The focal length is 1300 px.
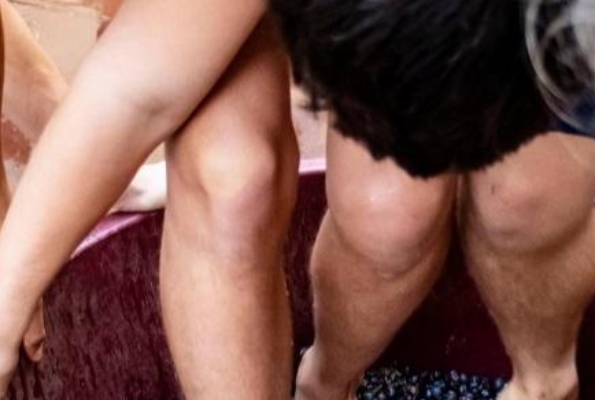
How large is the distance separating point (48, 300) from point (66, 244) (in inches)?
9.8

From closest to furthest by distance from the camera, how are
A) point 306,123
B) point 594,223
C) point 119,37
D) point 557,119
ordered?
point 557,119 → point 119,37 → point 594,223 → point 306,123

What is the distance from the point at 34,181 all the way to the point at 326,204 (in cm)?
47

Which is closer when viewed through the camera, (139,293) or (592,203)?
(592,203)

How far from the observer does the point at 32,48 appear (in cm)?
164

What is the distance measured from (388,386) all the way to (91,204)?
25.8 inches

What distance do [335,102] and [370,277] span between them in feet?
1.91

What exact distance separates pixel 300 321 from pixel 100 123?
0.67m

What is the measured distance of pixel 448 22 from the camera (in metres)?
0.74

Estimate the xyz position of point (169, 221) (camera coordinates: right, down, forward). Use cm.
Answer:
(-12, 2, 124)

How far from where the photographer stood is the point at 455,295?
5.49 ft

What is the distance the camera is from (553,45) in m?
0.74

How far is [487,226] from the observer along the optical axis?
1.33 m

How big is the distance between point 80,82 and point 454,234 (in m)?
0.62

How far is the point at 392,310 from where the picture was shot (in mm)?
1396

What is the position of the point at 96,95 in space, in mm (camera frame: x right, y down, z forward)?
(-173, -90, 1121)

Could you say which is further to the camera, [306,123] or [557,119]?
[306,123]

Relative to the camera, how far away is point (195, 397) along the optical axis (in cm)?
126

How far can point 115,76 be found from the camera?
3.68ft

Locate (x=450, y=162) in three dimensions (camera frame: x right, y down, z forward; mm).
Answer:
(97, -24, 824)

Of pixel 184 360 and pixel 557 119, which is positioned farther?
pixel 184 360

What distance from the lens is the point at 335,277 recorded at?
1.40 metres

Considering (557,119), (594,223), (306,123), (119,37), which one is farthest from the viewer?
(306,123)
